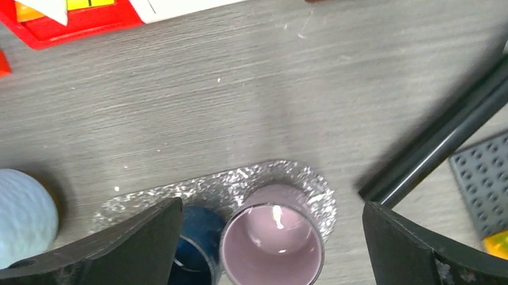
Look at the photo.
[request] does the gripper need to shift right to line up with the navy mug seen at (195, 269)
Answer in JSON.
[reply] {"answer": false}
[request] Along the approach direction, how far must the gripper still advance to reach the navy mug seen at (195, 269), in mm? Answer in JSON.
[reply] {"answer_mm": 61}
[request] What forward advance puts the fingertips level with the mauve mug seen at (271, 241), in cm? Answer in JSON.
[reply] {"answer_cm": 8.6}
